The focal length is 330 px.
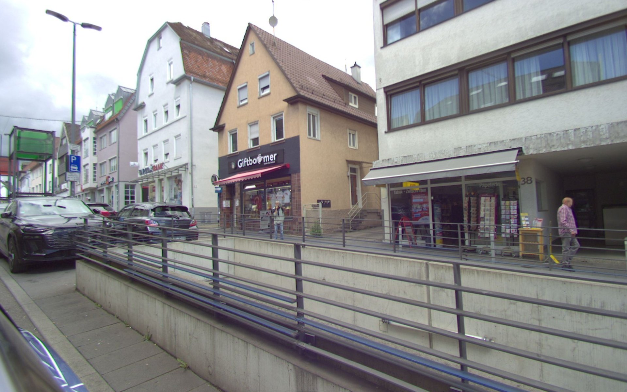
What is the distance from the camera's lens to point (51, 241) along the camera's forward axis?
6743mm

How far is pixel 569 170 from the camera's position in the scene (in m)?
13.4

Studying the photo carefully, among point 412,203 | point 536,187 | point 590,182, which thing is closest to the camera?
point 536,187

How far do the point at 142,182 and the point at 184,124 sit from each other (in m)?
8.51

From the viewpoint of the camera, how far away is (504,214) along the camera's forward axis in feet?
32.3

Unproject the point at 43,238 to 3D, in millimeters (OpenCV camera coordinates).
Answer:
(-5438, 879, 6677)

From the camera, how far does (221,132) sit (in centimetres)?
2085

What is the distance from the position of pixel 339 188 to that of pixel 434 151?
26.3ft

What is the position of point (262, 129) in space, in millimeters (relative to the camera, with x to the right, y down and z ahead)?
(-2565, -3551, 18107)

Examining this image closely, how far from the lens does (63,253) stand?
6.92 metres

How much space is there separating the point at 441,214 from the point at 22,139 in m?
21.7

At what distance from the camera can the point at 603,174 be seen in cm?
1476

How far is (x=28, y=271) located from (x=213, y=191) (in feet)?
59.3

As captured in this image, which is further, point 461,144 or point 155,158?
point 155,158

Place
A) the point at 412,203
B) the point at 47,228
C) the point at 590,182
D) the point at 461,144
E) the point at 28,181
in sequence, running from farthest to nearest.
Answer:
the point at 28,181, the point at 590,182, the point at 412,203, the point at 461,144, the point at 47,228

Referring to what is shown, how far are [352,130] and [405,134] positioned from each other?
761cm

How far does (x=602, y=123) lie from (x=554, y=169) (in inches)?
221

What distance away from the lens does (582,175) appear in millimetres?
15494

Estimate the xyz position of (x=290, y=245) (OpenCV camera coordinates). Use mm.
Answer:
(-697, 1903, 12616)

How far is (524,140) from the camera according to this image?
906 centimetres

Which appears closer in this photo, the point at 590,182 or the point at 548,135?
the point at 548,135

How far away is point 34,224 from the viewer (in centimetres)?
668

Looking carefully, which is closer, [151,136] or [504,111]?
[504,111]
